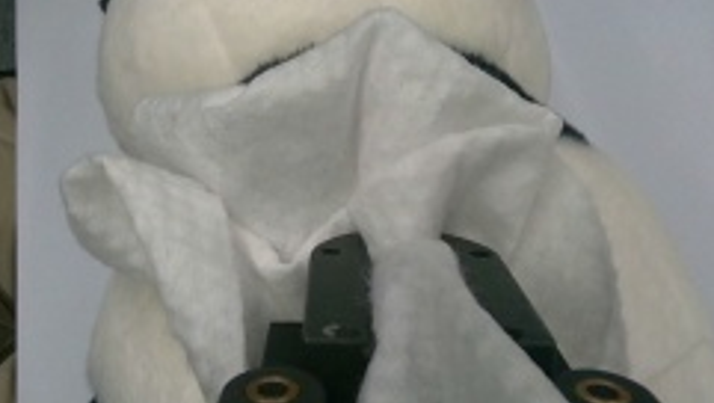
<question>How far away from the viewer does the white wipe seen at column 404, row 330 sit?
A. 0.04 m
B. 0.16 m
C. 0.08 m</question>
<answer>C</answer>
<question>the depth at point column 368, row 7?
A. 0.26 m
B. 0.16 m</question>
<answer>B</answer>
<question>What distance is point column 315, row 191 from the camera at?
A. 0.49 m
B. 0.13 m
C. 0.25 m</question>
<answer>B</answer>
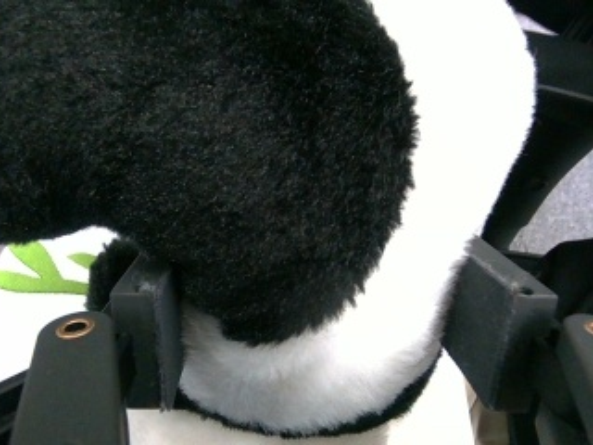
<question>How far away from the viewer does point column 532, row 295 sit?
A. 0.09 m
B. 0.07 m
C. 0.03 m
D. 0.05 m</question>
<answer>B</answer>
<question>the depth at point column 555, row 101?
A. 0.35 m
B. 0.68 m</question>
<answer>A</answer>
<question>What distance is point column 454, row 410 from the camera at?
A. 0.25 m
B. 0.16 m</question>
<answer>A</answer>
